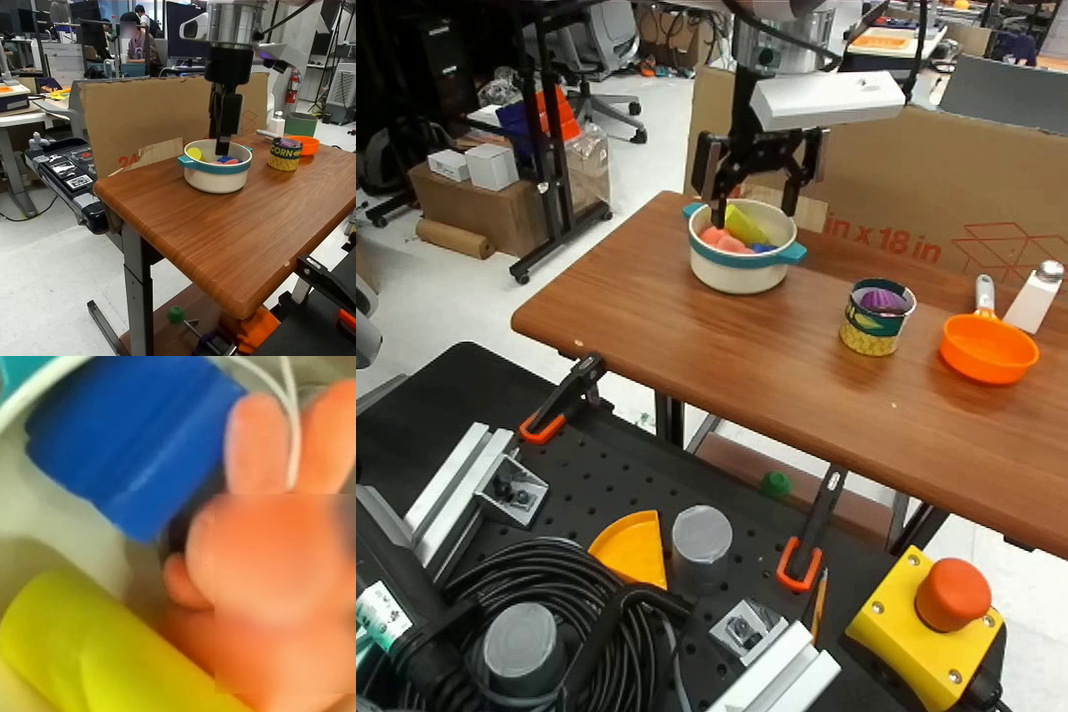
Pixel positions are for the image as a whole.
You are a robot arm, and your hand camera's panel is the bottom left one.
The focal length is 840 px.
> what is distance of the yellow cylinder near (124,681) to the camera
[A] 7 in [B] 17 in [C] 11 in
A
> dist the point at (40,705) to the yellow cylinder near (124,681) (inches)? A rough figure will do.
1 in
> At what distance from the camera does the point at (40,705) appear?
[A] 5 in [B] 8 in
B
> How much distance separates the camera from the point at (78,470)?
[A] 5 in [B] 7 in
B
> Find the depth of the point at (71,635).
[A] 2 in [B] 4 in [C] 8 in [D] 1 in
C
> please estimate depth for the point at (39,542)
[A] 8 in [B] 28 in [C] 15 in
A
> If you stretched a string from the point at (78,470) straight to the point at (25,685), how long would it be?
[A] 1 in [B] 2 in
B
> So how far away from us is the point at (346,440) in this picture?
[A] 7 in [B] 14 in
A
